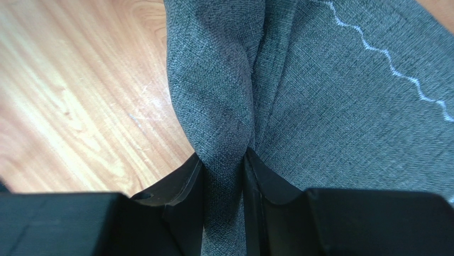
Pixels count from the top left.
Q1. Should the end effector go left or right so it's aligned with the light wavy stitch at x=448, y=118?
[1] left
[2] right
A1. 2

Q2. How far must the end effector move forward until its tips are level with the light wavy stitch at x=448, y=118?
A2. 1 cm

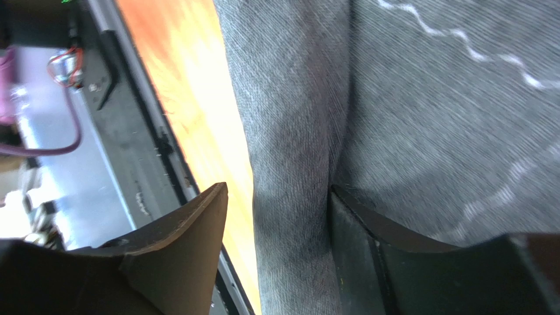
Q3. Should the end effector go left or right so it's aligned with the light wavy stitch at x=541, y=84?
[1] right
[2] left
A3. 1

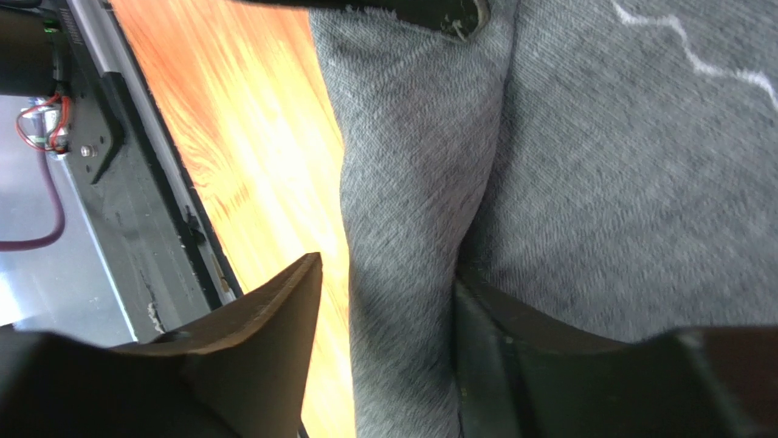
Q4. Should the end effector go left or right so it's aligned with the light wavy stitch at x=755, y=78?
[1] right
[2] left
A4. 1

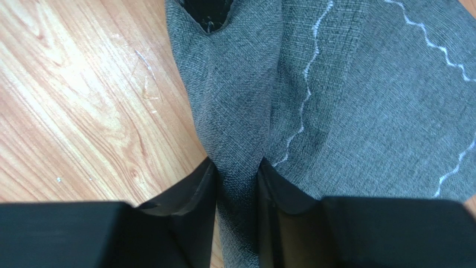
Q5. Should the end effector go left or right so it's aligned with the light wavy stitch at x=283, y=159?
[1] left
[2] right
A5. 2

